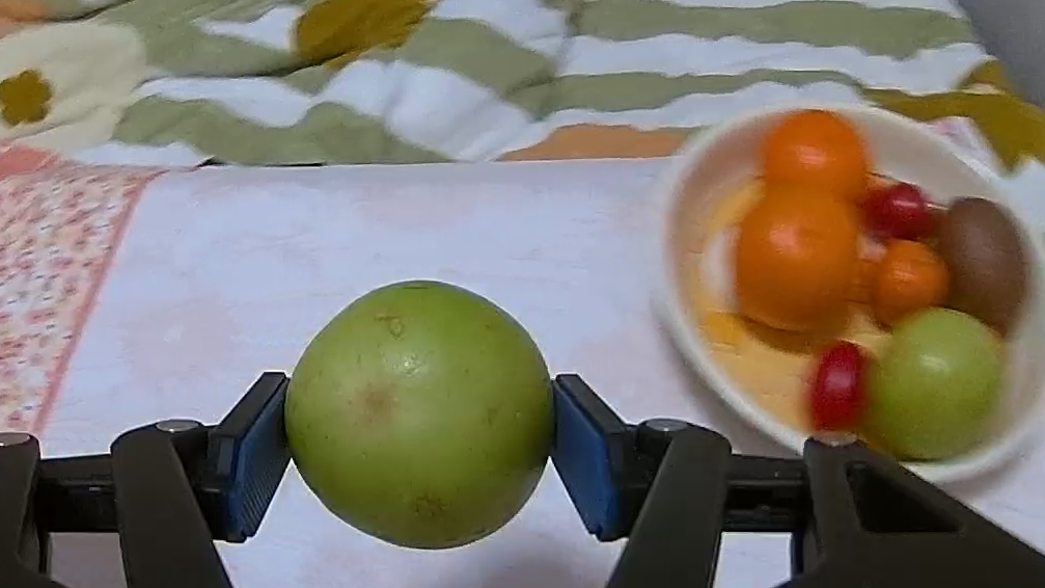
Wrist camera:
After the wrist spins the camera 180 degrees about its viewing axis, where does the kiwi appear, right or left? left
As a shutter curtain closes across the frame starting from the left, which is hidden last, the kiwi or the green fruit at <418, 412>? the kiwi
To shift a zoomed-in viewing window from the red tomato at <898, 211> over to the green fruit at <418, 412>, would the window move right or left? left
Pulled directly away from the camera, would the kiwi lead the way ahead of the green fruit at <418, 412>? yes
